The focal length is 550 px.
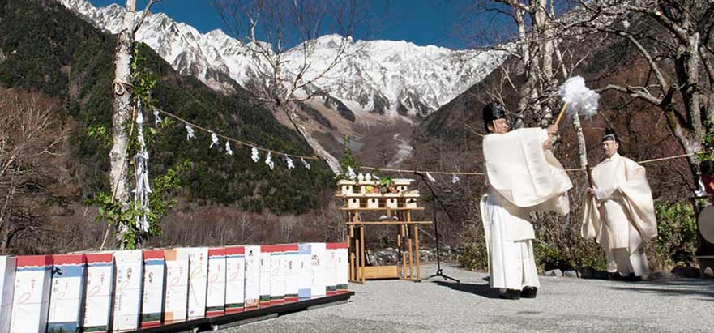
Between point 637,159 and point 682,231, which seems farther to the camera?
point 637,159

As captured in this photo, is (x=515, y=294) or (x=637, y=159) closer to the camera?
(x=515, y=294)

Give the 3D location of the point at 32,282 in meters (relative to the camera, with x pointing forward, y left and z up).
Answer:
(3.57, 1.94, -0.69)

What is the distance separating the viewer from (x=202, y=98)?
150ft

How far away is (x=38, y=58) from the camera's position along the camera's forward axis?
53360 mm

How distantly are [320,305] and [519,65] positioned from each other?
41.9 ft

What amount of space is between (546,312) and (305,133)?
35.9 ft

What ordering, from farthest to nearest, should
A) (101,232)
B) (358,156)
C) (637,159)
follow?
(358,156) > (101,232) > (637,159)

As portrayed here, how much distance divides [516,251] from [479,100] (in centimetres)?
1403

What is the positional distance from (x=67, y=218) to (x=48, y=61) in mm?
29785

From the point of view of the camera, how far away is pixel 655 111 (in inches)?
940

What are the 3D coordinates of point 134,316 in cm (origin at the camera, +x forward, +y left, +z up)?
(397, 150, -101)

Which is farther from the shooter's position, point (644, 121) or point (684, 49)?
point (644, 121)

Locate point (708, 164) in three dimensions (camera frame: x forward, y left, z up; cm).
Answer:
(760, -517, 2)

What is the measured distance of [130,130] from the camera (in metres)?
6.74

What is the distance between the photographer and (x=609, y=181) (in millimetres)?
7166

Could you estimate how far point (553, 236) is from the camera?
31.0 feet

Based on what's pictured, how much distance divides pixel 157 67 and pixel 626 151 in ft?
100

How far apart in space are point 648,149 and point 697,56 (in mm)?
16129

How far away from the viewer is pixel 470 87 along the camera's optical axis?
22.7 m

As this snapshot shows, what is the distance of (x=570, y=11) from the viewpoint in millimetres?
10308

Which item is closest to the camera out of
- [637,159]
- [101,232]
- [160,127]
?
[160,127]

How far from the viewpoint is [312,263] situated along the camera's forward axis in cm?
562
